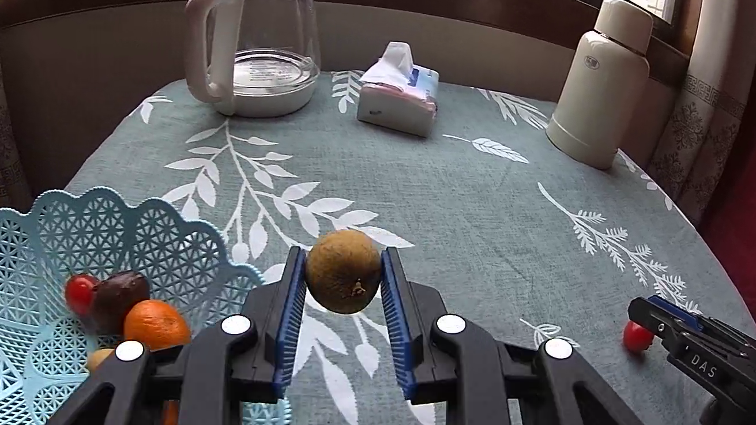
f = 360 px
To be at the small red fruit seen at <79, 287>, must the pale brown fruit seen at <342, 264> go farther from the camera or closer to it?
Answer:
Farther.
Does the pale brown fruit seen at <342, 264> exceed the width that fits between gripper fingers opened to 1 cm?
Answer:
Yes.
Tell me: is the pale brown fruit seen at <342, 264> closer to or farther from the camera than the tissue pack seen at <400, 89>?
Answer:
Closer.
